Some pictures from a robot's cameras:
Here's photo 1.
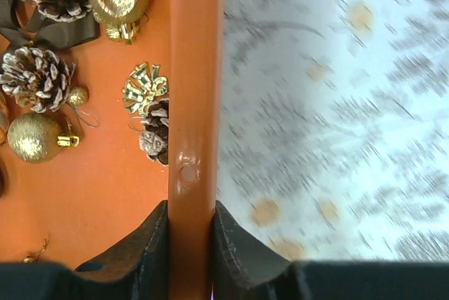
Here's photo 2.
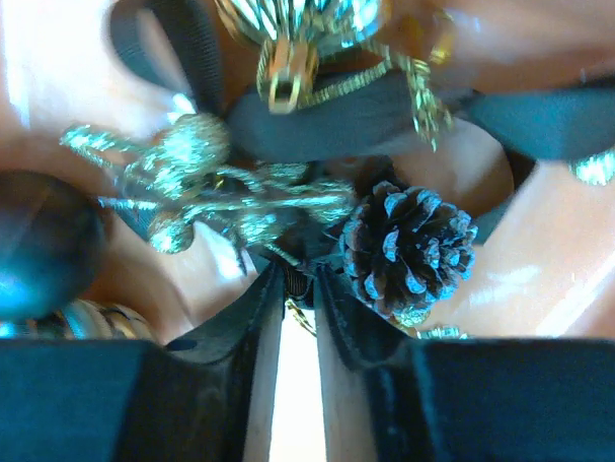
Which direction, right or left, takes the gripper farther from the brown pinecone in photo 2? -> left
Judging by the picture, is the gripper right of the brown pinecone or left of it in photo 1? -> right
